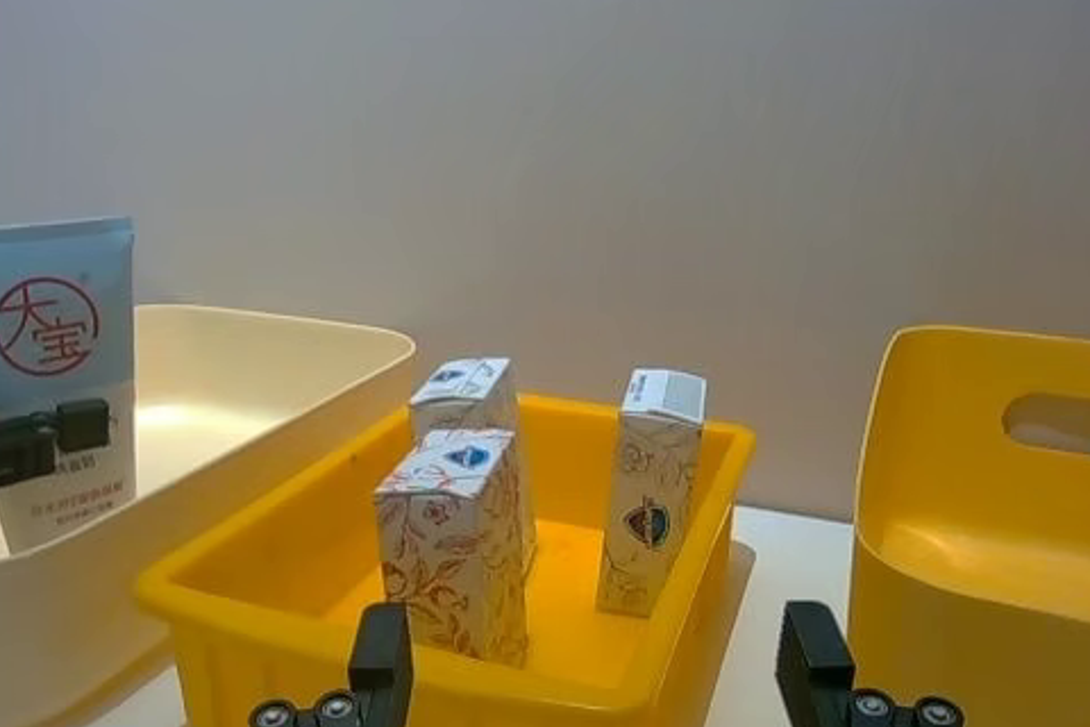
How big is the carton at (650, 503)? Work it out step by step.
Actual span ≈ 11.2 cm
Opposite edges: (636, 615), (667, 371)
Span in pixels = √((667 - 636)² + (615 - 371)²) = 246 px
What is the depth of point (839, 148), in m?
0.450
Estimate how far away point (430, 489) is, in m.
0.295
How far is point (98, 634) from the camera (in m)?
0.337
